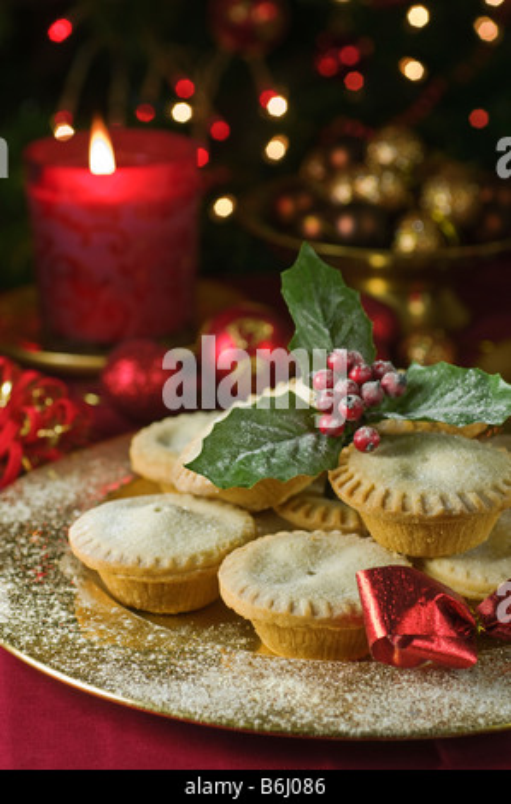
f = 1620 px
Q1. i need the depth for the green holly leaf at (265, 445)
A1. roughly 0.550 m

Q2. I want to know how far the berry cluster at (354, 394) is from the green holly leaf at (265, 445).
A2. roughly 0.035 m

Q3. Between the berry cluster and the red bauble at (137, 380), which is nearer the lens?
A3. the berry cluster

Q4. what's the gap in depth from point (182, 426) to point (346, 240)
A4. roughly 0.145 m

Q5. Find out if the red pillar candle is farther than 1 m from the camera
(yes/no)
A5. no

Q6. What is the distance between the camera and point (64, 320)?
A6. roughly 0.762 m

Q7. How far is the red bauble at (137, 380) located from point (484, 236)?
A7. roughly 0.209 m

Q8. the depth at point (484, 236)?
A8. roughly 0.811 m

